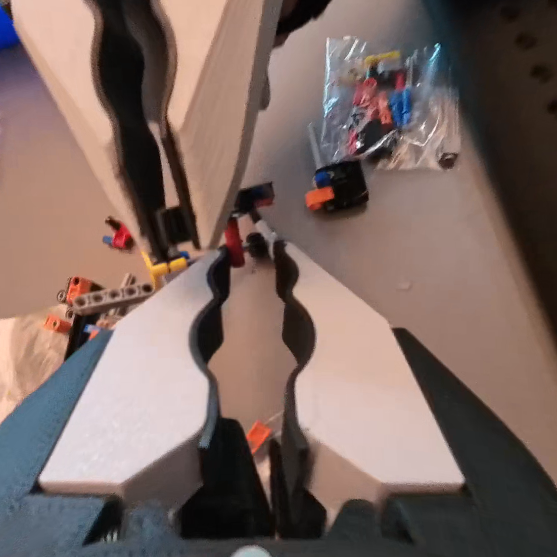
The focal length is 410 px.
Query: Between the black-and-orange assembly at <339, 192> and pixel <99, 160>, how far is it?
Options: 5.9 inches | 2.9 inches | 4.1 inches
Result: 5.9 inches
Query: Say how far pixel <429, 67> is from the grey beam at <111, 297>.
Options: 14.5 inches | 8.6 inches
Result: 8.6 inches
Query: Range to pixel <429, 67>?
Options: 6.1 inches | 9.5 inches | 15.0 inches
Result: 9.5 inches
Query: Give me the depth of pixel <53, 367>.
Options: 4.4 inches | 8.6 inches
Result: 8.6 inches
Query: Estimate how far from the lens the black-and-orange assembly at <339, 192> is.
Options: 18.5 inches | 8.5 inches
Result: 8.5 inches
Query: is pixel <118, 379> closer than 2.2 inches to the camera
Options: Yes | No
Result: No
